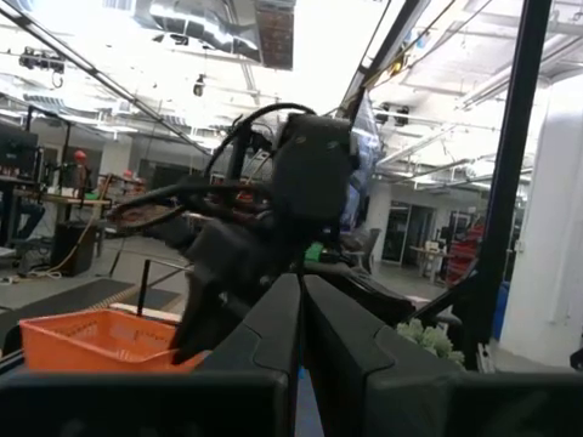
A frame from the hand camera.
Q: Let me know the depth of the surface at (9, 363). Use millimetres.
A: The depth is 551 millimetres.
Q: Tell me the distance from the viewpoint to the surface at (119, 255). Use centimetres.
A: It's roughly 474.3 centimetres from the lens.
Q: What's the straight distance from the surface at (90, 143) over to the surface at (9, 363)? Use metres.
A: Estimated: 5.012 metres.
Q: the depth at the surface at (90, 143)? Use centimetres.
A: Roughly 490.7 centimetres from the viewpoint.
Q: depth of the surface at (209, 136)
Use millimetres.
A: It's about 4996 millimetres away.
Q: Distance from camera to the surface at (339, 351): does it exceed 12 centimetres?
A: no
